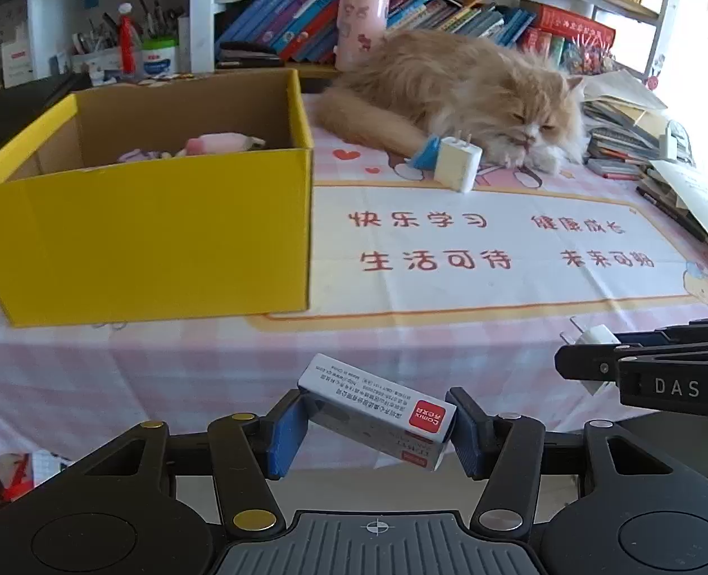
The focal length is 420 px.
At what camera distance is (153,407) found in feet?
0.949

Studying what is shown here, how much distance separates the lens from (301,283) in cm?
26.8

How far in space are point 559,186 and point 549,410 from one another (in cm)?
30.0

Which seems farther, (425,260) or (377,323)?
(425,260)

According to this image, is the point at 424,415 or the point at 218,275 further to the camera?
the point at 218,275

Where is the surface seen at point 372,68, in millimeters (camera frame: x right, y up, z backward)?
(25, 333, -577)

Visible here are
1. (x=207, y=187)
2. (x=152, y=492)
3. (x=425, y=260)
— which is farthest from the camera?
(x=425, y=260)

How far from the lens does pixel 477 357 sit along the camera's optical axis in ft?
0.927

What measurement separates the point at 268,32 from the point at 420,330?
0.692 meters

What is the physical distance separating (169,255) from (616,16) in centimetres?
111.5

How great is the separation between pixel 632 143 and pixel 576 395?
53.1 centimetres

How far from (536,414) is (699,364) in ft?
0.841

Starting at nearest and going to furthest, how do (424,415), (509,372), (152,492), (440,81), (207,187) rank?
(152,492), (424,415), (207,187), (509,372), (440,81)

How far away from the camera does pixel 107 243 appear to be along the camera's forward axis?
0.216m

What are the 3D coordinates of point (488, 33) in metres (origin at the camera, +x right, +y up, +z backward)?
(0.266, 0.523, -0.713)

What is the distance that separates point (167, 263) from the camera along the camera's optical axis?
0.768 feet

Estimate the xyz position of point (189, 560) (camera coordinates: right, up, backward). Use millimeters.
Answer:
(-25, -39, -48)

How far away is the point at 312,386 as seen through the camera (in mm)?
133

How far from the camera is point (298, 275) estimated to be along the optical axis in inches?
10.35

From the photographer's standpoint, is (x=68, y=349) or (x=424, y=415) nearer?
(x=424, y=415)

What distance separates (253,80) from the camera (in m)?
0.356

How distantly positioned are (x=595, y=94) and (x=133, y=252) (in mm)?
728

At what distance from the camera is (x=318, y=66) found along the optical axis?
0.720 metres
